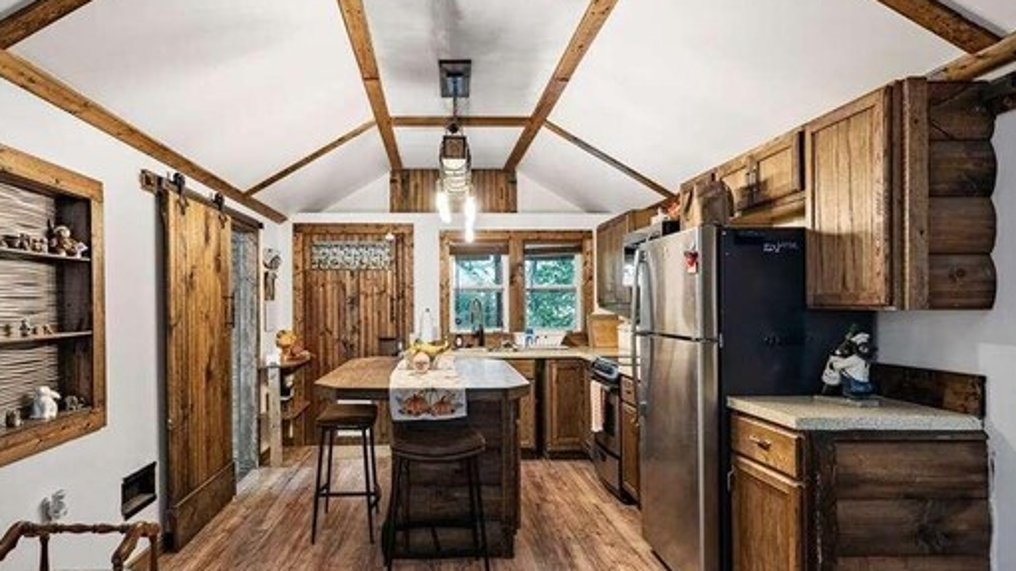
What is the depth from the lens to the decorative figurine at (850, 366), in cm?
301.8
